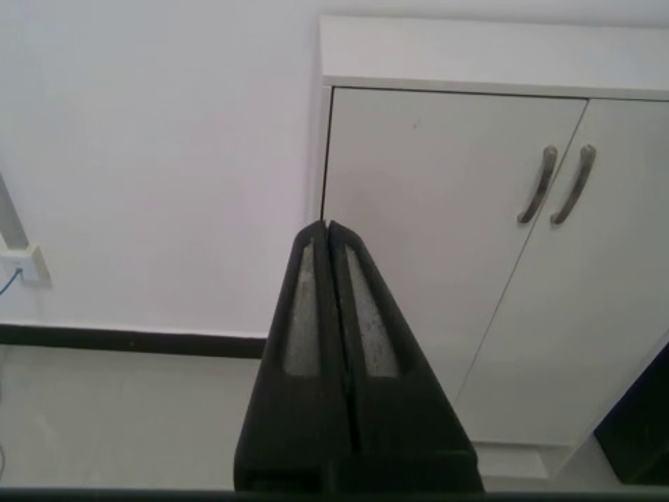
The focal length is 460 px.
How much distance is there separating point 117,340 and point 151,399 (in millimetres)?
154

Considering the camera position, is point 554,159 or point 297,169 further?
point 297,169

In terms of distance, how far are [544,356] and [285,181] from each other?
1.507ft

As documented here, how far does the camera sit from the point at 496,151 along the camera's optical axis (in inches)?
17.77

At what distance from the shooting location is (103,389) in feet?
3.035

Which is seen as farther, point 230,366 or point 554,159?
point 230,366

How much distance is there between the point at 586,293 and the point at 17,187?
87.1 centimetres

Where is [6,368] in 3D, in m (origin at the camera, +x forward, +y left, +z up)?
(0.933, 0.719, -0.258)

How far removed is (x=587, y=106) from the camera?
1.420ft

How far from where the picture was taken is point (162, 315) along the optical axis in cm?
94.1

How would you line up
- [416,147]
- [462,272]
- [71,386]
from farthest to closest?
1. [71,386]
2. [462,272]
3. [416,147]

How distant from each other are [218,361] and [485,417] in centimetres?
56.0

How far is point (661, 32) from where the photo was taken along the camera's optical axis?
64.3 cm

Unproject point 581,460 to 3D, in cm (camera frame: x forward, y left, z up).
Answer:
(93.5, -47.8, -40.9)

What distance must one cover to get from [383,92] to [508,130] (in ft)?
0.404

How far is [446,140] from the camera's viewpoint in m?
0.439

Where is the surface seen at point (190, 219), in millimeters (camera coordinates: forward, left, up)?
(796, 257, 55)

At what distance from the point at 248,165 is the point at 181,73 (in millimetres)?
168

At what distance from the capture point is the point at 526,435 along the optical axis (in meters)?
0.783

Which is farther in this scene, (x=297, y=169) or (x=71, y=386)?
(x=71, y=386)

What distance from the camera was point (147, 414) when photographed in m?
0.896

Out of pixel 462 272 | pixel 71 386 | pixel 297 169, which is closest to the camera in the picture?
pixel 462 272

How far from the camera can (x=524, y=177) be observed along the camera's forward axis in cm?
47.4
